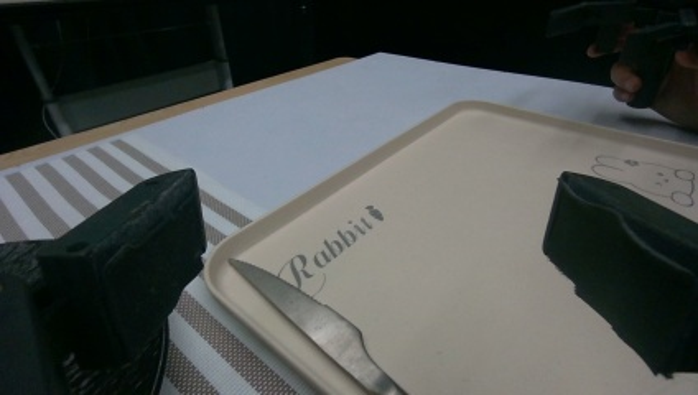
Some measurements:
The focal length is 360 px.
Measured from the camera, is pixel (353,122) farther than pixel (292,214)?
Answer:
yes
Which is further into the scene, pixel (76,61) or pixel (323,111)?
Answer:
In this photo, of pixel (76,61) and pixel (323,111), the more distant one is pixel (76,61).
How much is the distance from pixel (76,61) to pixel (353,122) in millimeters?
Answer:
The distance separating pixel (76,61) and pixel (353,122) is roughly 1456 mm.
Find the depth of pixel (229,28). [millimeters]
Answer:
The distance between the lens and pixel (229,28) is 1605 mm.
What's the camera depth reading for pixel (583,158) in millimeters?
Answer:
In camera coordinates, pixel (583,158) has a depth of 334 mm.
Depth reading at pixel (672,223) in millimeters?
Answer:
Pixel (672,223) appears at a camera distance of 64 mm.
